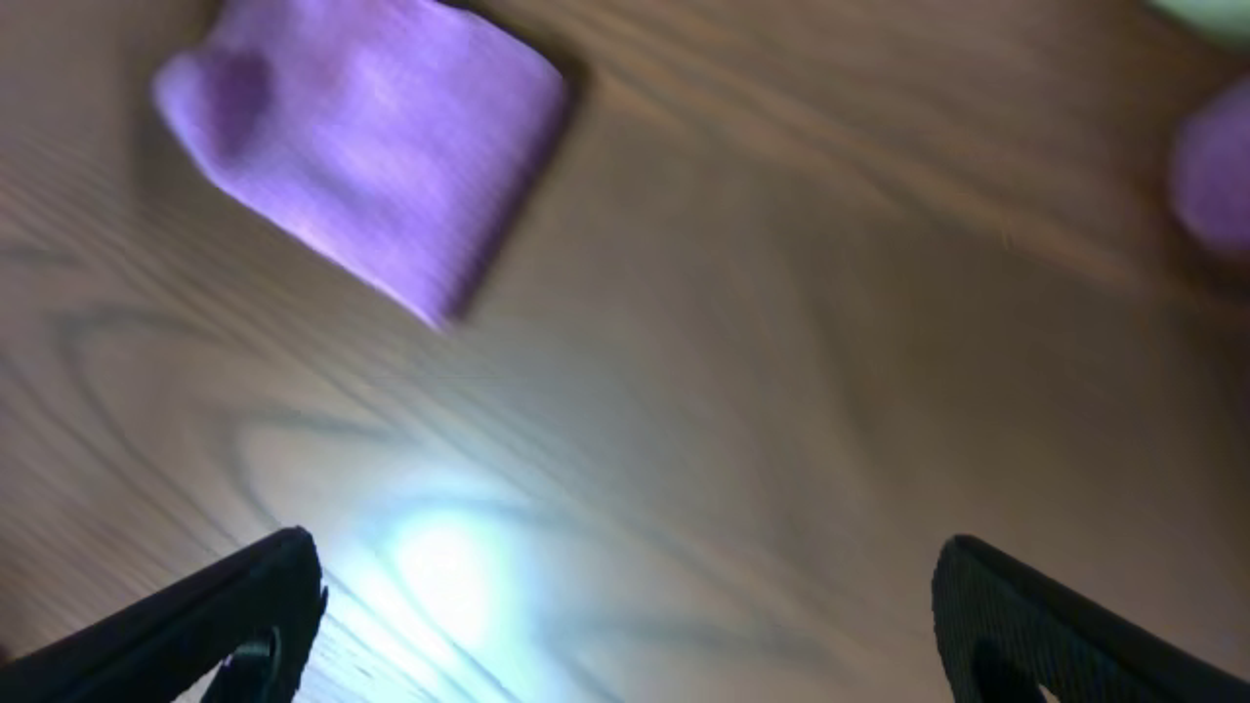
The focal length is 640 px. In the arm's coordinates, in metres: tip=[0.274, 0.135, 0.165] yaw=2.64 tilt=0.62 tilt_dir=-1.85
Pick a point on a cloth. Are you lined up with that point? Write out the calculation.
Cloth: pixel (362, 110)
Going straight down, the gripper lands at: (686, 502)
Offset right in the image ≈ -0.134 m
Offset up in the image ≈ 0.166 m
Image right, in the arm's axes = (cos(yaw), sin(yaw)) = (cos(2.64), sin(2.64)) = (-0.877, 0.481)
Image up, in the arm's axes = (-sin(yaw), cos(yaw)) = (-0.481, -0.877)
Move = offset right × image right + offset up × image up = -0.134 × (-0.877, 0.481) + 0.166 × (-0.481, -0.877) = (0.038, -0.210) m
Goal = tip + move = (0.274, 0.135) + (0.038, -0.210) = (0.312, -0.075) m
Distance to move = √(0.038² + (-0.210)²) = 0.213 m
Lined up (within 0.02 m)? 0.213 ≥ 0.02, so no
